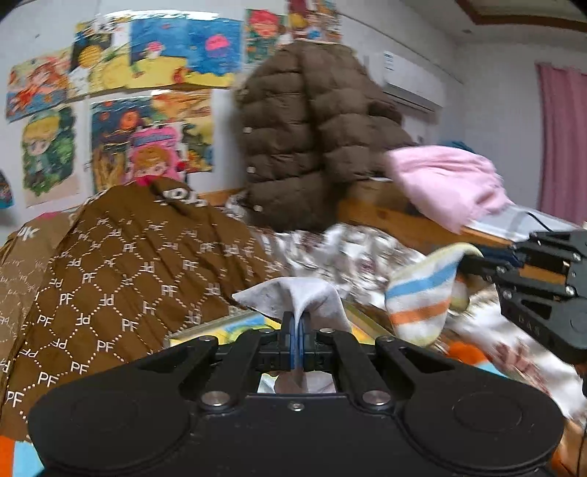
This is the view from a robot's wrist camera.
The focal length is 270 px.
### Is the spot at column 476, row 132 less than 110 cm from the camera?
no

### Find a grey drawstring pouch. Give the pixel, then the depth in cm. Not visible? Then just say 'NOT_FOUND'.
NOT_FOUND

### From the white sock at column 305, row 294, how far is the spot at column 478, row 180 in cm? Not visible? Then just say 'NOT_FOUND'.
67.6 cm

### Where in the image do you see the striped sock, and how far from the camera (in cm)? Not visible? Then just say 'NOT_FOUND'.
column 422, row 301, 20.5 cm

